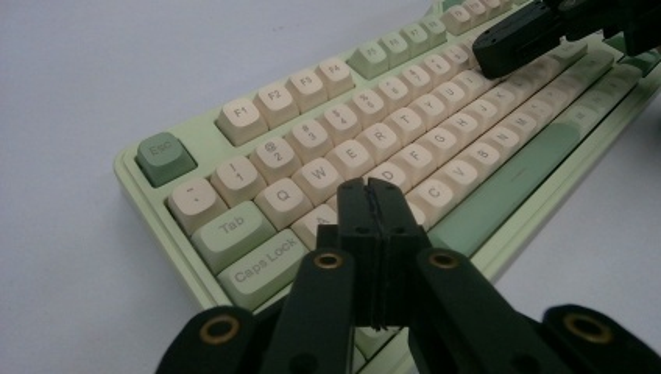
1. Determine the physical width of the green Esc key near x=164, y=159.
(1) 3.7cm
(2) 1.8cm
(2)
